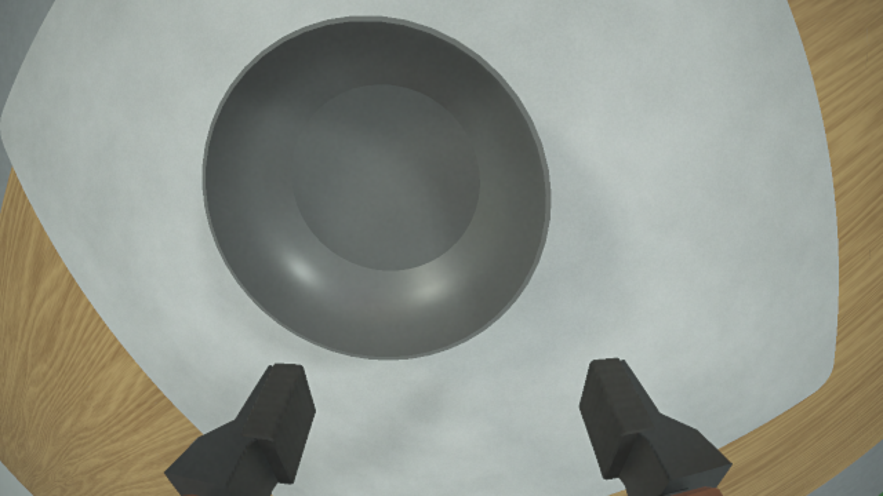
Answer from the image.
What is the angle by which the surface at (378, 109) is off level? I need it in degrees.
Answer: 0
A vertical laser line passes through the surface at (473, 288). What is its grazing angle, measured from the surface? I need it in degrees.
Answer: 35
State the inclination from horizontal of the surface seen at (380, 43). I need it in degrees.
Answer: 55
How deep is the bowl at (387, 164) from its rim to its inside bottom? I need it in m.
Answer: 0.029
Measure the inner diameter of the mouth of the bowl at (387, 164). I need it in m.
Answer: 0.103
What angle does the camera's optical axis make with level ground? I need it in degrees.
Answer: 65
